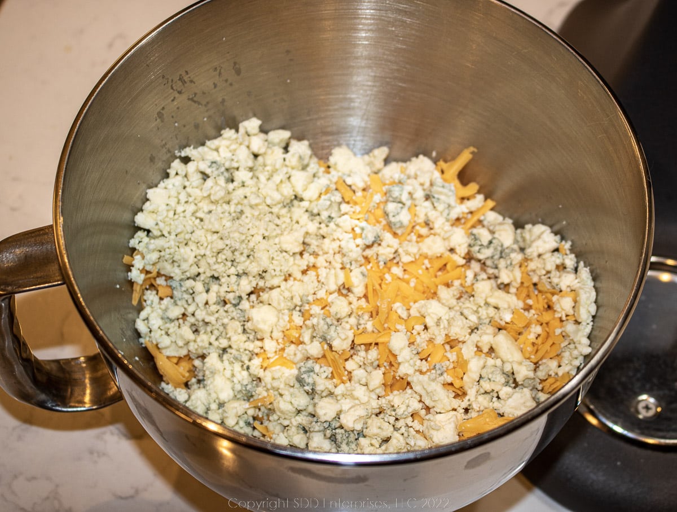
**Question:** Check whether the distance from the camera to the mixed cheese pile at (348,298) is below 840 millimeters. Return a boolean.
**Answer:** True

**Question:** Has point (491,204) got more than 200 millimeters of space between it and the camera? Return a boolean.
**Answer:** True

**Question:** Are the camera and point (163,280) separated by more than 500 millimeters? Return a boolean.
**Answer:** False

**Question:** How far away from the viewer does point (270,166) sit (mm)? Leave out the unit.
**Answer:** 411

